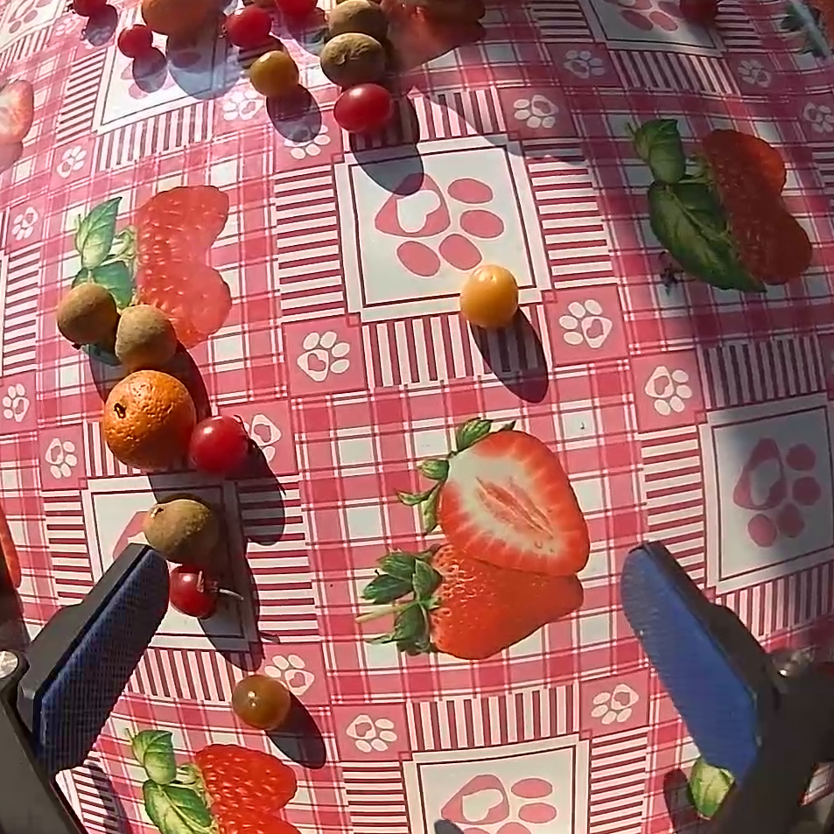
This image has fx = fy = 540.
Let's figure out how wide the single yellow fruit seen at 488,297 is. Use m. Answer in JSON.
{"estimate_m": 0.021}
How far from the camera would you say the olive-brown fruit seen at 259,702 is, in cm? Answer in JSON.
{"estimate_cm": 17.4}
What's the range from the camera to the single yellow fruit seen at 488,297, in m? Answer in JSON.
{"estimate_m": 0.181}
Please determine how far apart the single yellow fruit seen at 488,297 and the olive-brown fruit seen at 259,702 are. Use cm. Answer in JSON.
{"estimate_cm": 17.0}
